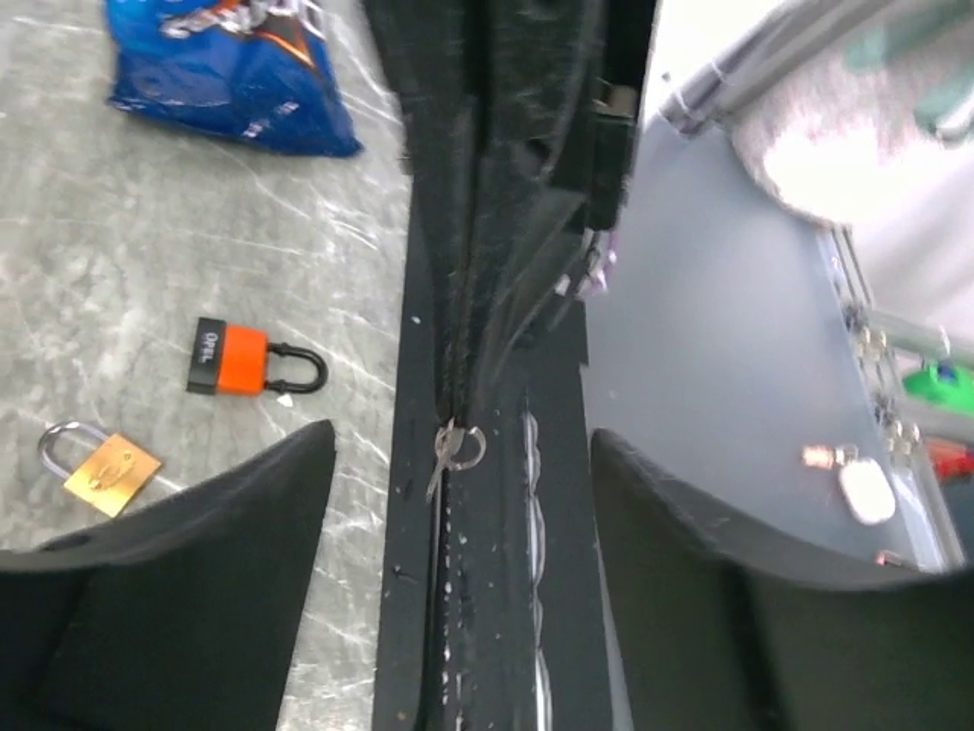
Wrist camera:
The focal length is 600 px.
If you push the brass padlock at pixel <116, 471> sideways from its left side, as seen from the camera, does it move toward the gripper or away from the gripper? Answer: toward the gripper
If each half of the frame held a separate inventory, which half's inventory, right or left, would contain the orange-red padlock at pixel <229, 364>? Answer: left
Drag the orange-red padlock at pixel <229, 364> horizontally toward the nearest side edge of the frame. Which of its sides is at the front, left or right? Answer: left
